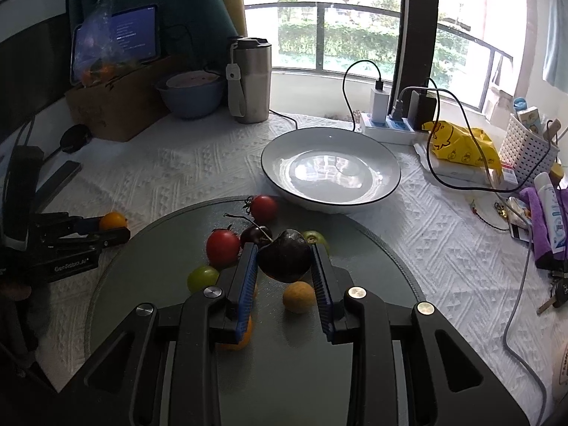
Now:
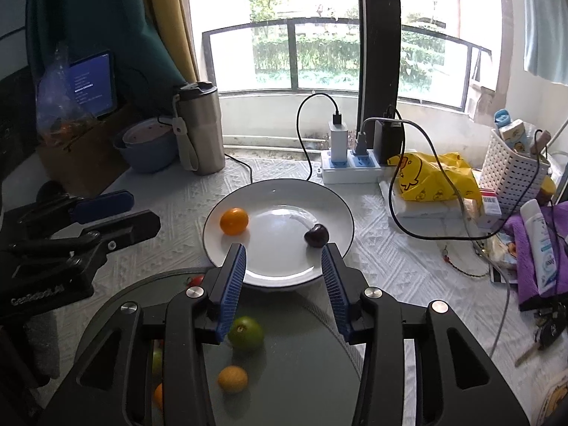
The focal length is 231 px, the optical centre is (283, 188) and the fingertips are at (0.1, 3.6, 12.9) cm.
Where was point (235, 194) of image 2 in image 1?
[287, 135]
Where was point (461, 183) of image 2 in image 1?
[485, 149]
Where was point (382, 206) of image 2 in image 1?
[418, 162]
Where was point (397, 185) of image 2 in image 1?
[431, 145]
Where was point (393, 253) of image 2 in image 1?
[431, 199]
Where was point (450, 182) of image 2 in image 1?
[477, 145]
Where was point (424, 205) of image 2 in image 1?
[454, 165]
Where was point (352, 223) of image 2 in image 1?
[398, 168]
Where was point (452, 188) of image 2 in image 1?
[478, 151]
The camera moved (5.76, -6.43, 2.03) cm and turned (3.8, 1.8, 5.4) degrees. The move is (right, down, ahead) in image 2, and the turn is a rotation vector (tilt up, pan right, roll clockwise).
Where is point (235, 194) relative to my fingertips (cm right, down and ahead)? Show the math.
Same point in image 1: (287, 135)
Lens distortion: small
With the camera's turn undone = (287, 135) rotated by (-3.8, -1.8, -5.4) degrees = (276, 151)
Parallax in y = 151 - 194 = -43 px
Pixels from centre = 151 - 188 = -37 px
Depth = (focal length * move down - pixels from centre * move ahead) / parallax = (231 * (-6.43) - (-37) * 2.03) / (-43) = (-1485.33 - (-75.11)) / (-43) = -1410.22 / (-43) = 32.8 cm
Right of the camera = (x - centre x) * depth / focal length = (235 - 283) * 32.8 / 231 = -6.8 cm
Down from the camera = (y - centre y) * depth / focal length = (194 - 188) * 32.8 / 231 = 0.9 cm
From the fingertips = (right, down, depth) - fingertips = (-6.8, 0.9, 32.8) - (0.1, 3.6, 12.9) = (-6.9, -2.7, 19.9) cm
Between the fingers? no
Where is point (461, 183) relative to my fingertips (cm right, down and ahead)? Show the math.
Same point in image 1: (485, 149)
Lens distortion: too large to triangulate
Depth ≈ 24.4 cm
Right of the camera ≈ 24.1 cm
Down from the camera ≈ -0.7 cm
From the fingertips = (right, down, depth) - fingertips = (24.1, -0.7, 24.4) - (0.1, 3.6, 12.9) = (24.0, -4.3, 11.5) cm
Between the fingers? no
